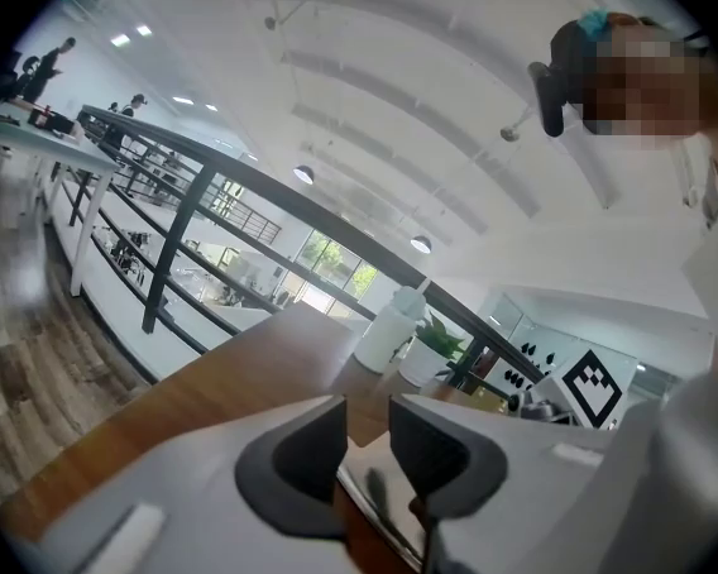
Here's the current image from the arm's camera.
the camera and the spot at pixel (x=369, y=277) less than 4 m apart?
no
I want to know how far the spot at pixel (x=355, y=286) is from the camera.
641.7 cm
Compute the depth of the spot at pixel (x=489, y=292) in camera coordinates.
326.8 cm
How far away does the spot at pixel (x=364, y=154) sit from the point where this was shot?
408.2 cm
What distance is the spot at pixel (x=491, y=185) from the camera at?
279.0 cm
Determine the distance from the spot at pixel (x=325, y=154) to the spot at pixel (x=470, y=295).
515.3 cm
